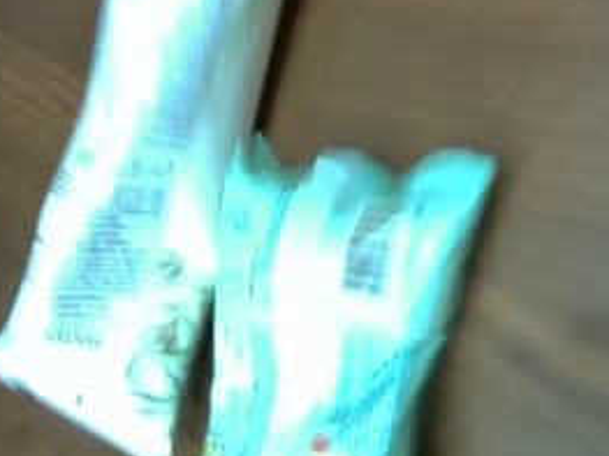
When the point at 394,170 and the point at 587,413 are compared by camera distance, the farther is the point at 394,170.
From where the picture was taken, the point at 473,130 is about 0.21 metres away.
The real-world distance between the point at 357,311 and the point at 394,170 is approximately 0.05 metres.
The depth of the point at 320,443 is 0.20 metres.
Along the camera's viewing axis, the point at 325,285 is 0.20 metres out.
